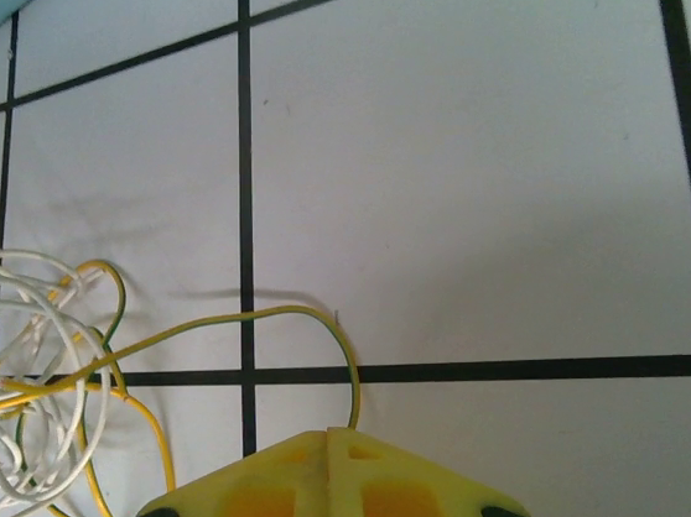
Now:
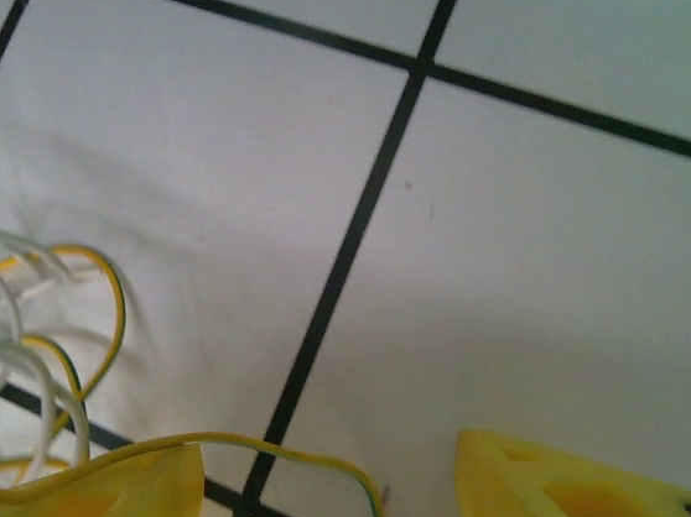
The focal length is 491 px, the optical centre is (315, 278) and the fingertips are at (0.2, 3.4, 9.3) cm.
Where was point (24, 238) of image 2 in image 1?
[58, 260]
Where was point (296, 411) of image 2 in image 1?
[254, 289]
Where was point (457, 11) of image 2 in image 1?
out of view
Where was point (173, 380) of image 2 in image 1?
[170, 315]
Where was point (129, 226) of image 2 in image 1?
[111, 233]
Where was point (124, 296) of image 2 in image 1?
[122, 279]
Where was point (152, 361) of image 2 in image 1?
[153, 311]
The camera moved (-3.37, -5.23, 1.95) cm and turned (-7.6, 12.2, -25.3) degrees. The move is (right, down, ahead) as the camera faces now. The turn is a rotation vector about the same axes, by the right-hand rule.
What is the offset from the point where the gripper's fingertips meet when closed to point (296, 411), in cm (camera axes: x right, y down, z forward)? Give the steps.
Same point in image 1: (254, 289)
Lens distortion: small
Without the rotation = (254, 289) rotated by (7.6, -12.2, 25.3) degrees = (161, 172)
Shift in y = 172 - 411 = -239 px
Pixels from centre = 172 - 278 = -106 px
Depth = (focal length * move down - pixels from centre * move ahead) / shift = (491 * (-5.23) - (-106) * 1.95) / (-239) = (-2567.93 - (-206.7)) / (-239) = -2361.23 / (-239) = 9.9 cm
Right of the camera = (x - centre x) * depth / focal length = (296 - 315) * 9.9 / 491 = -0.4 cm
Down from the camera = (y - centre y) * depth / focal length = (411 - 278) * 9.9 / 491 = 2.7 cm
Offset = (right, down, depth) - fingertips = (-0.4, 2.7, 9.9) - (0.2, 3.4, 9.3) = (-0.6, -0.7, 0.6) cm
Between the fingers? maybe
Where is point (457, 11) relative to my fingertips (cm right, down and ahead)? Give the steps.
Same point in image 1: out of view, so can't triangulate
Depth by eye: about 10.7 cm
Right of the camera = (x - centre x) * depth / focal length = (457 - 315) * 10.7 / 491 = 3.1 cm
Down from the camera = (y - centre y) * depth / focal length = (11 - 278) * 10.7 / 491 = -5.8 cm
Offset = (right, down, depth) - fingertips = (3.1, -5.8, 10.7) - (0.2, 3.4, 9.3) = (2.9, -9.2, 1.4) cm
Between the fingers? no
